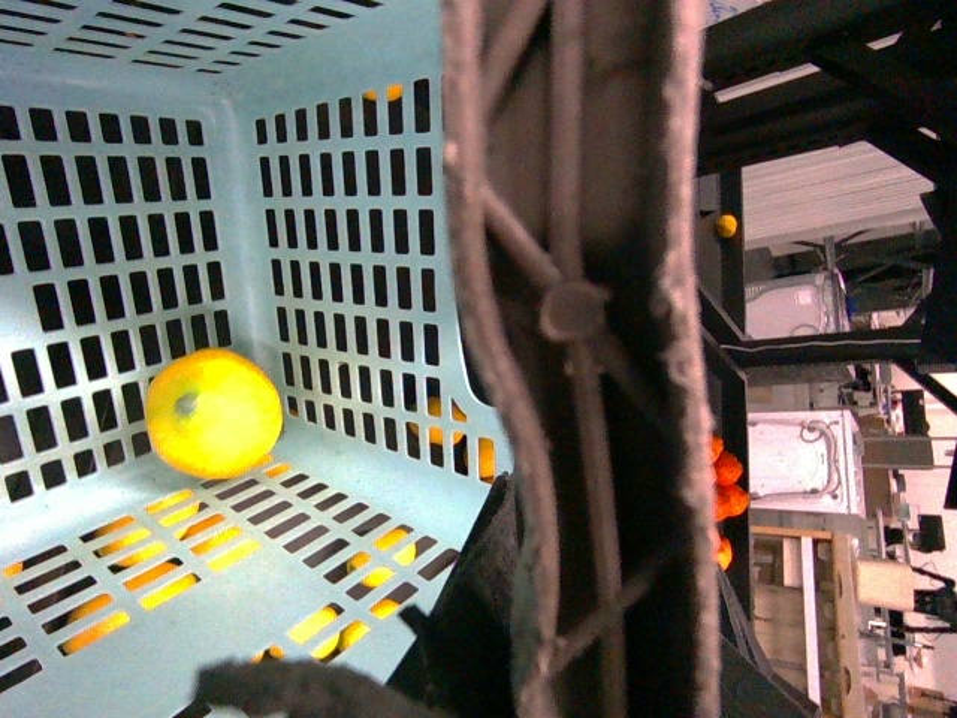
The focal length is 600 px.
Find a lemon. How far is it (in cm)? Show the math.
Pixel: (213, 412)
Endpoints: (190, 355), (236, 476)
Span in pixels = √((236 - 190)² + (476 - 355)²) = 129 px
Actual span ≈ 6.7 cm
Distance = focal length · actual span / span in pixels = 600 · 6.7 / 129 = 31.2 cm
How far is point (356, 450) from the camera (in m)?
0.334
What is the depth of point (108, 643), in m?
0.223
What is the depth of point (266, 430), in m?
0.317
